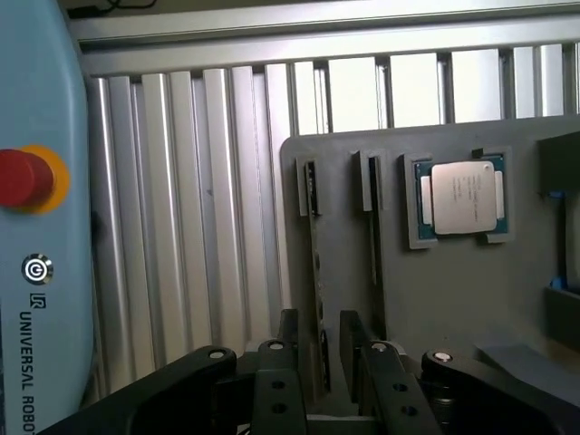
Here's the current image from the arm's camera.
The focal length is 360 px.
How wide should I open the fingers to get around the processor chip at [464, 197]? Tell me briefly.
Somewhere near 3.8 centimetres.
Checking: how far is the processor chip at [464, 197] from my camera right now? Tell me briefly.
Somewhere near 21.0 centimetres.
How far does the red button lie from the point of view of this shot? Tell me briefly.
Approximately 17.5 centimetres.
